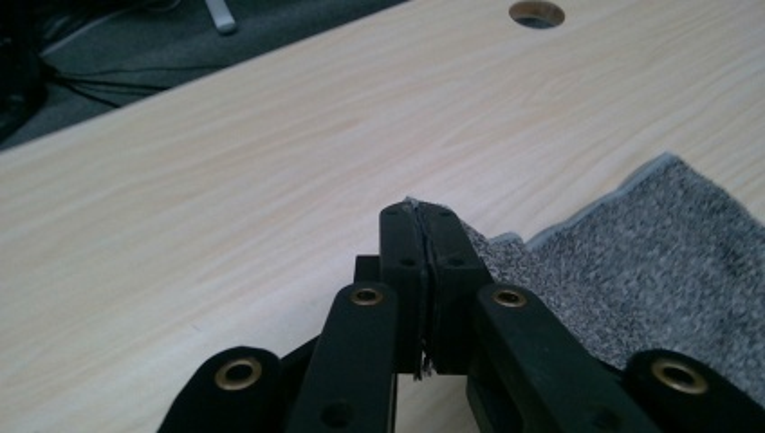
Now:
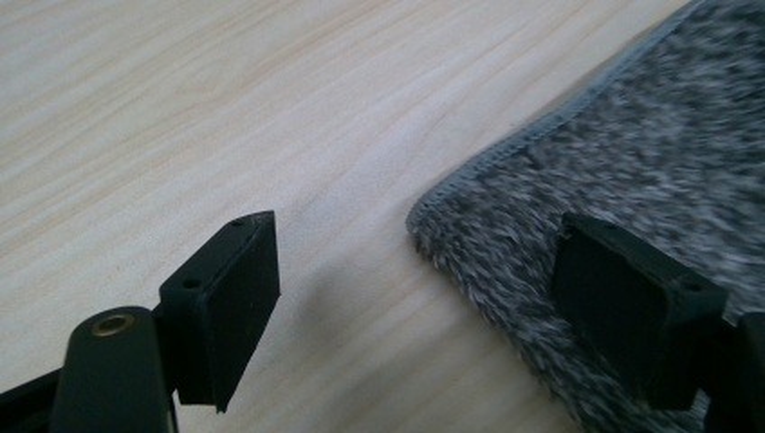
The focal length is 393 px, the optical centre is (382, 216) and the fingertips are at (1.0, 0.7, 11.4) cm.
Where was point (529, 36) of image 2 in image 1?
[537, 184]
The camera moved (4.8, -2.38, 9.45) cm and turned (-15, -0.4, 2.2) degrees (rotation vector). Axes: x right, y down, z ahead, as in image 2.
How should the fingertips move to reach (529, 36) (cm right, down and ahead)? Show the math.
Same point in image 1: (537, 184)
Lens distortion: small
With the camera's turn undone = (537, 184) rotated by (15, 0.4, -2.2) degrees = (546, 69)
Disparity in y = 69 - 36 = 33 px
Pixels from centre = 69 - 216 = -147 px
Depth = (focal length · move down - pixels from centre · move ahead) / disparity = (393 · (-2.38) - (-147) · 9.45) / 33 = (-935.34 - (-1389.15)) / 33 = 453.81 / 33 = 13.8 cm
Right of the camera = (x - centre x) · depth / focal length = (529 - 382) · 13.8 / 393 = 5.2 cm
Down from the camera = (y - centre y) · depth / focal length = (36 - 216) · 13.8 / 393 = -6.3 cm
Offset = (right, down, depth) - fingertips = (5.2, -6.3, 13.8) - (1.0, 0.7, 11.4) = (4.2, -7.0, 2.4) cm
Between the fingers? no
